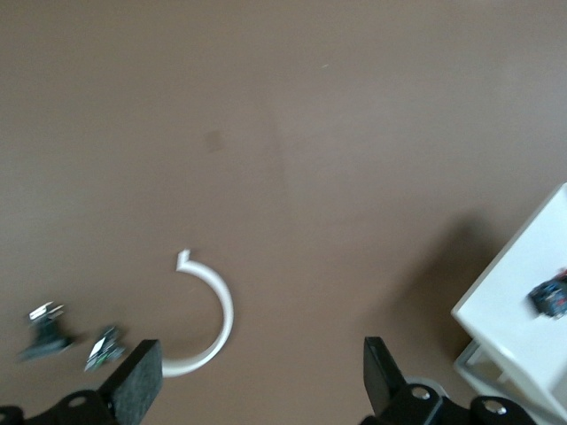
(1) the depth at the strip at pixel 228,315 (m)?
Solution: 0.520 metres
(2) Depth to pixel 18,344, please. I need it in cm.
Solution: 46.8 centimetres
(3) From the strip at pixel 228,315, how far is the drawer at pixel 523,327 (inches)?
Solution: 16.4 inches
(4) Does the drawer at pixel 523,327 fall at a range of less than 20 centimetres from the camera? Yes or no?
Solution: No
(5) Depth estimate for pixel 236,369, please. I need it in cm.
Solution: 53.3 centimetres
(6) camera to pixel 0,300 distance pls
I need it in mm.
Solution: 462 millimetres
